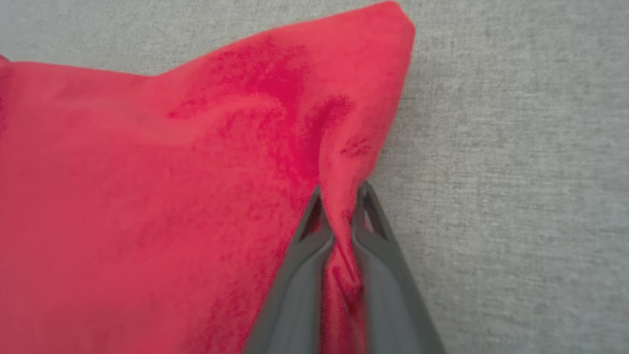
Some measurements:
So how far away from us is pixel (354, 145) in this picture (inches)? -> 3.8 in.
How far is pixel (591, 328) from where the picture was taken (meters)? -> Close to 0.080 m.
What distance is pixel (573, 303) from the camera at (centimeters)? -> Close to 8.3 cm.
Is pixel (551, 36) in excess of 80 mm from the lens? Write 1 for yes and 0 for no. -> 1
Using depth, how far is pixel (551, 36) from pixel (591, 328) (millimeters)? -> I get 92 mm.
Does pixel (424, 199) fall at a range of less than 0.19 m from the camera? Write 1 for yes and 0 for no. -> 1
